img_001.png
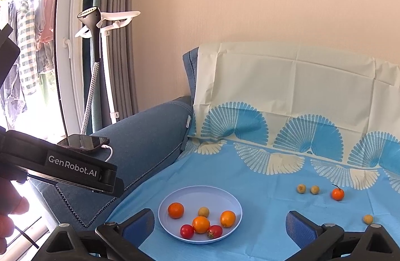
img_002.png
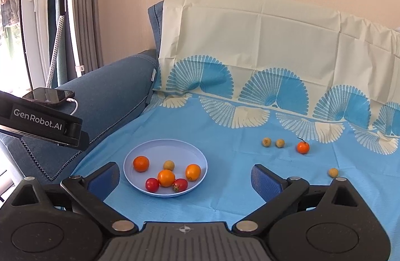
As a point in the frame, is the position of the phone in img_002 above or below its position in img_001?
above

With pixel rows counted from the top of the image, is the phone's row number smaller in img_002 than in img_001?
yes

